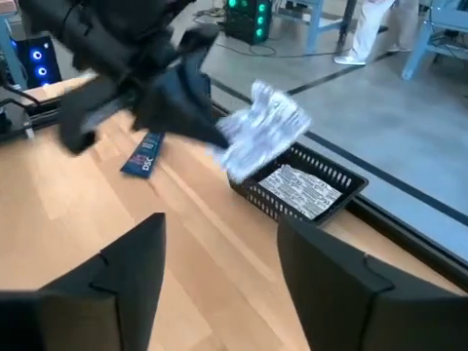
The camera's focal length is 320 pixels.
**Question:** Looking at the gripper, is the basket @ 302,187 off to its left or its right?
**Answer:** right

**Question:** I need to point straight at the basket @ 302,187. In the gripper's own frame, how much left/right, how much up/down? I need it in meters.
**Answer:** 0.132 to the right, 0.111 down

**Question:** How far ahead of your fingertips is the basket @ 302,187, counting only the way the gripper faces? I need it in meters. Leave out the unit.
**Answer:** 0.294

